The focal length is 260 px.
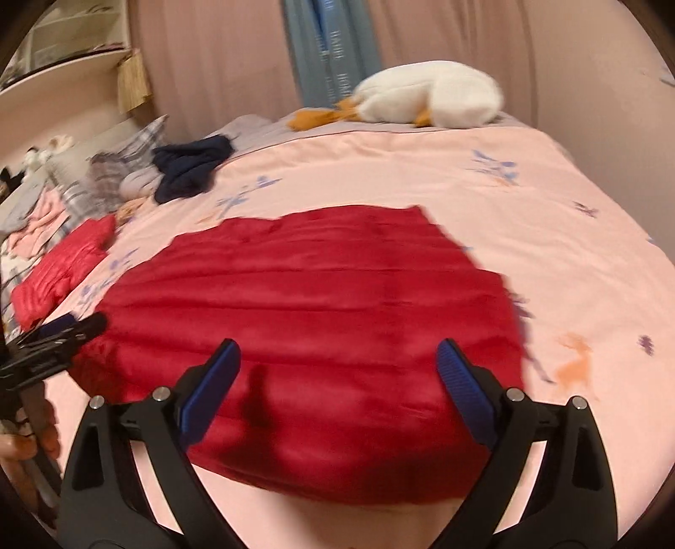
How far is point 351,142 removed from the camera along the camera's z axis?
62.1 cm

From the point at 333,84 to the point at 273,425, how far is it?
145.8 centimetres

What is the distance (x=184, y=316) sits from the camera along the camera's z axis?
15.7cm

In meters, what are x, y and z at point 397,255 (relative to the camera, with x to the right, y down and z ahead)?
(0.045, -0.010, 0.193)

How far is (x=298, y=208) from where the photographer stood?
458 mm

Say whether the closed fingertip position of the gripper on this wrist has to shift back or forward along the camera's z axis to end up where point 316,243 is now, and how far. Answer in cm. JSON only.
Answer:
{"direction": "forward", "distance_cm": 7.5}

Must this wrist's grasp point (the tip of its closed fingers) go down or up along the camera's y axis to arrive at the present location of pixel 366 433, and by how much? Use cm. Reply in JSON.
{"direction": "down", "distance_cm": 4.0}

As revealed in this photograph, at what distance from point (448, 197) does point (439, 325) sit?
1.038ft

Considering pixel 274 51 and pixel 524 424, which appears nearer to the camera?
pixel 524 424

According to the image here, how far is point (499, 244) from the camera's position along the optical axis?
0.28 metres

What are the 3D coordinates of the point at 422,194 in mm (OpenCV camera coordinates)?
(143, -125, 411)

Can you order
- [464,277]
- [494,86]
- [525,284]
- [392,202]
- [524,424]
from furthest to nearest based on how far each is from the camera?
1. [494,86]
2. [392,202]
3. [525,284]
4. [464,277]
5. [524,424]

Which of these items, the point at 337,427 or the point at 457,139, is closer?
the point at 337,427

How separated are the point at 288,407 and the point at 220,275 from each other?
4.56 inches

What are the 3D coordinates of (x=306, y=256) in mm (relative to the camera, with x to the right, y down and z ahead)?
(-23, -10, 191)

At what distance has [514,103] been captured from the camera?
0.94 metres

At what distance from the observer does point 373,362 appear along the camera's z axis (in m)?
0.13

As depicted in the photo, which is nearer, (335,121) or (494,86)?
(494,86)

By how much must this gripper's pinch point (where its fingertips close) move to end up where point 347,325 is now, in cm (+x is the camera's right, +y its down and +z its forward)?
(0.4, -0.4, 1.7)

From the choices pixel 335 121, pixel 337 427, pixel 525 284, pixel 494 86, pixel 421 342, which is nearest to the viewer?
pixel 337 427

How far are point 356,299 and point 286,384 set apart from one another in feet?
0.22

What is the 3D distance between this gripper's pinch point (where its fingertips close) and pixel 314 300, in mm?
39

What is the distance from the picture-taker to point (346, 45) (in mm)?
947

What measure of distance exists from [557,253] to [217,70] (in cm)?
171.5

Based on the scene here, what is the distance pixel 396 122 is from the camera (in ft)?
2.35

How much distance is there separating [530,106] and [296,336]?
1603 mm

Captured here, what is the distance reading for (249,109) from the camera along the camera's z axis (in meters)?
1.25
